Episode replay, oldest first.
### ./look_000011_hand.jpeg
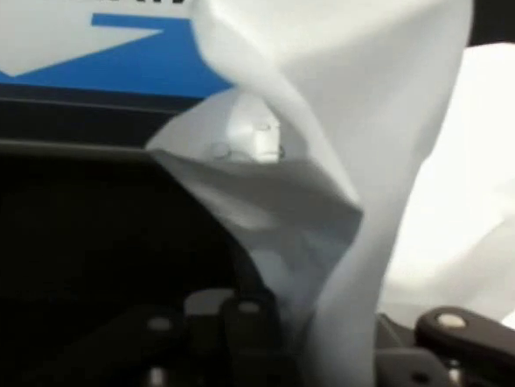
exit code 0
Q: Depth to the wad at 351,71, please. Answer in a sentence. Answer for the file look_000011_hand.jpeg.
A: Looking through the camera, the wad at 351,71 is about 12.1cm away.
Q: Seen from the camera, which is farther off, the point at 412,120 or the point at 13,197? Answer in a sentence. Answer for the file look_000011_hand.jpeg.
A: Between the point at 412,120 and the point at 13,197, the one lying at greater depth is the point at 13,197.
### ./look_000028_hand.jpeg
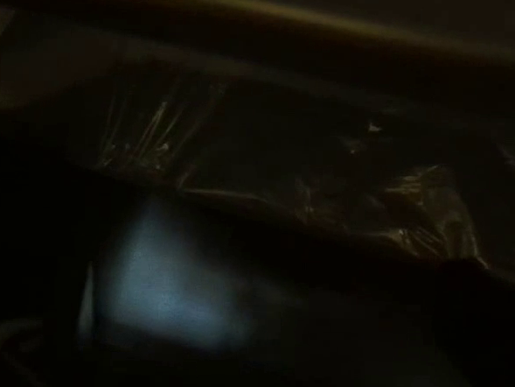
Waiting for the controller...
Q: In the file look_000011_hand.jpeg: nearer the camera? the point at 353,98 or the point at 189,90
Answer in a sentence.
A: Checking the point at 353,98 against the point at 189,90, the one with less depth is the point at 353,98.
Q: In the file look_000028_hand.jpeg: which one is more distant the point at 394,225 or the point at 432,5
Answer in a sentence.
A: Of the point at 394,225 and the point at 432,5, the one with the larger depth is the point at 394,225.
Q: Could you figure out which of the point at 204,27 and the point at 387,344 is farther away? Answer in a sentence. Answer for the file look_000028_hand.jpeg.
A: Ranking the point at 204,27 and the point at 387,344 by depth, the farther comes out as the point at 387,344.
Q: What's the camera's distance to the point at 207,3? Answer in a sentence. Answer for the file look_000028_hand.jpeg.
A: The distance between the lens and the point at 207,3 is 7.7cm.
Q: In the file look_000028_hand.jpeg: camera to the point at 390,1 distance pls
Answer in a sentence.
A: Looking through the camera, the point at 390,1 is about 7.4cm away.
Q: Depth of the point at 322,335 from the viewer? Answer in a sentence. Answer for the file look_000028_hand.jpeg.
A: The point at 322,335 has a depth from the camera of 62.7cm.
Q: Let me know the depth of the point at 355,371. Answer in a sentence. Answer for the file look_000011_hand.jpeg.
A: Seen from the camera, the point at 355,371 lies at a depth of 12.0cm.
